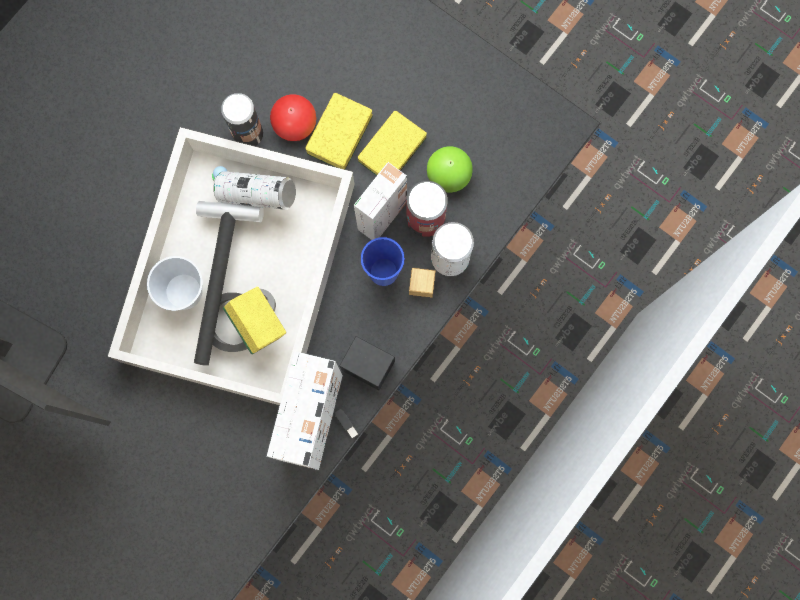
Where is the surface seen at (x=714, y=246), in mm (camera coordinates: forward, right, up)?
(2890, 810, 138)

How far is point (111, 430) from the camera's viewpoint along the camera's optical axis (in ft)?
6.132

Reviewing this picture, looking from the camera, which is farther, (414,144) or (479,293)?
(479,293)

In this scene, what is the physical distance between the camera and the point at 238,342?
1.891 meters

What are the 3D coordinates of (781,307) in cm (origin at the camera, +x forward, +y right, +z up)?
(286.2, 97.2, -1.9)

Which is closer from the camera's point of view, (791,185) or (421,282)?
(421,282)

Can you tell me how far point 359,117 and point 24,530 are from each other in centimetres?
88.6

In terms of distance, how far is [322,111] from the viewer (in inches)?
77.35

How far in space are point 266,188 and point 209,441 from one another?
0.430 m

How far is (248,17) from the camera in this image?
1996 millimetres

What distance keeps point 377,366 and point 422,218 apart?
0.250 meters

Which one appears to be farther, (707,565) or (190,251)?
(707,565)

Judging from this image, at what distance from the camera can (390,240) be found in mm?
1814

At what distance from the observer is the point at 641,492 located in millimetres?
2782

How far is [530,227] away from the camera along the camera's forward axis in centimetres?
290.1

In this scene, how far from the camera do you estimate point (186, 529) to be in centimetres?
184.0

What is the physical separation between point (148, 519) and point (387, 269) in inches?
22.54
